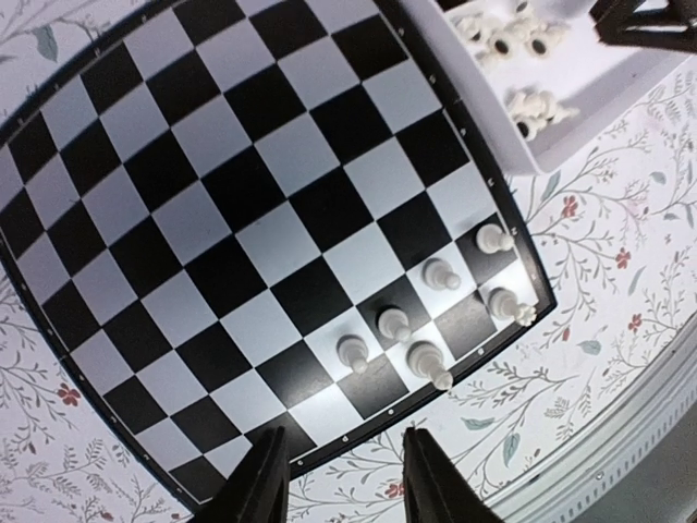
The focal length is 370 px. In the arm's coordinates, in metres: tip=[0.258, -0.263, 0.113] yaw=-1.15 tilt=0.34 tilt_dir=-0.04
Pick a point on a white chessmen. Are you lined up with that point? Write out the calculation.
White chessmen: pixel (425, 359)
Spot straight below the gripper: (317, 330)
Error right in the image: about 0.056 m
Error up in the image: about -0.016 m
Image right, in the arm's axes = (cos(yaw), sin(yaw)) = (cos(-1.15), sin(-1.15)) = (0.408, -0.913)
Image up, in the arm's axes = (-sin(yaw), cos(yaw)) = (0.913, 0.408)
Move = error right * image right + error up * image up = 0.056 * (0.408, -0.913) + (-0.016) * (0.913, 0.408) = (0.008, -0.058) m
Goal = tip + move = (0.258, -0.263) + (0.008, -0.058) = (0.266, -0.321) m
Length of the move = sqrt(0.008^2 + (-0.058)^2) = 0.059 m
Lined up (within 0.02 m)? 0.059 >= 0.02, so no
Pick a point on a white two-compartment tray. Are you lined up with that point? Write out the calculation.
White two-compartment tray: pixel (599, 78)
Spot straight below the gripper: (317, 330)
Error right in the image: about 0.207 m
Error up in the image: about 0.164 m
Image right, in the arm's axes = (cos(yaw), sin(yaw)) = (cos(-1.15), sin(-1.15)) = (0.408, -0.913)
Image up, in the arm's axes = (-sin(yaw), cos(yaw)) = (0.913, 0.408)
Move = error right * image right + error up * image up = 0.207 * (0.408, -0.913) + 0.164 * (0.913, 0.408) = (0.234, -0.122) m
Goal = tip + move = (0.258, -0.263) + (0.234, -0.122) = (0.492, -0.385) m
Length of the move = sqrt(0.234^2 + (-0.122)^2) = 0.264 m
Lined up (within 0.02 m)? 0.264 >= 0.02, so no
